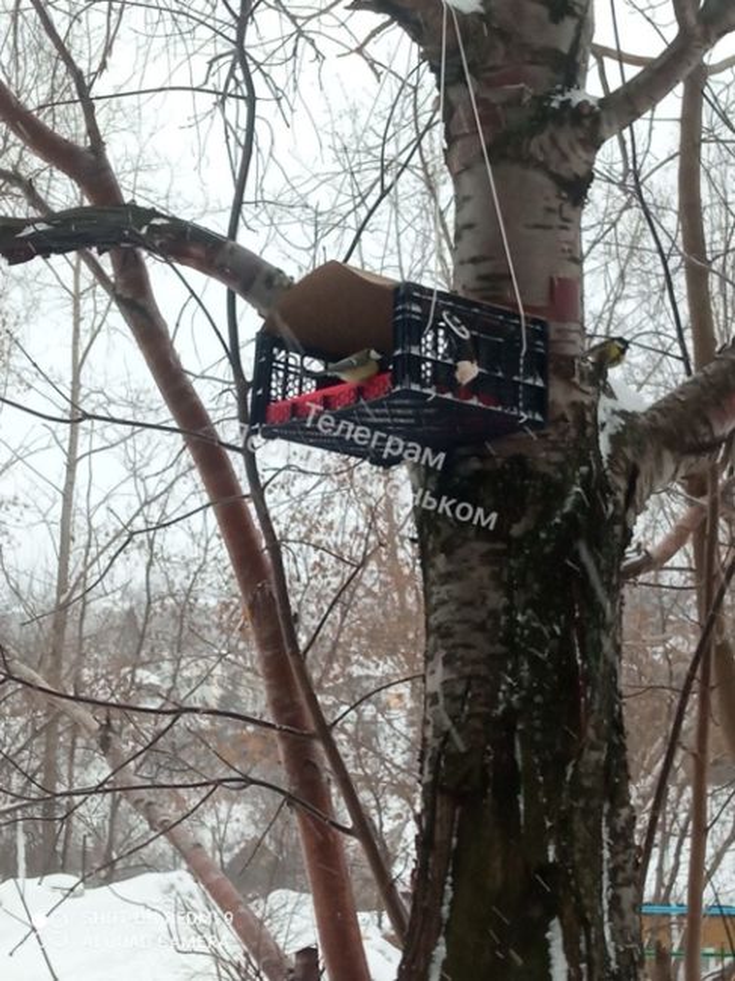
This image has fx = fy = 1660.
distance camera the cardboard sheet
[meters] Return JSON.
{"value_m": 2.94}

